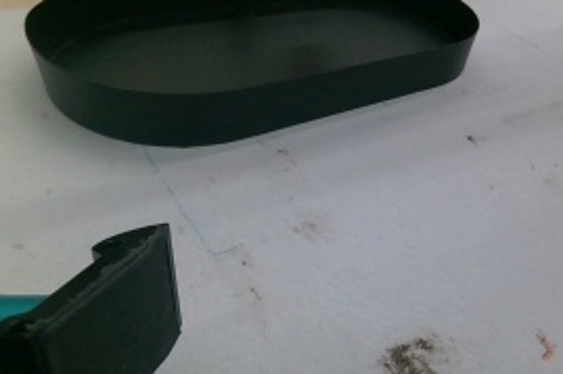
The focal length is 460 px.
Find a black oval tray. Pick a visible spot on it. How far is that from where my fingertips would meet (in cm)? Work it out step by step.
Where the fingertips would meet: at (384, 249), depth ≈ 11.4 cm
Black oval tray: at (206, 57), depth ≈ 30.2 cm
Forward = object depth - fingertip depth = 30.2 - 11.4 = 18.8 cm
Right of the fingertips ≈ -10.2 cm
Down from the fingertips ≈ -11.6 cm
Distance = √(forward² + right² + down²) = √(18.8² + (-10.2)² + (-11.6)²) = 24.3 cm
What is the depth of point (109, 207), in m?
0.198
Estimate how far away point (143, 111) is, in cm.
21.8
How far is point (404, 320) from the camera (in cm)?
17.9
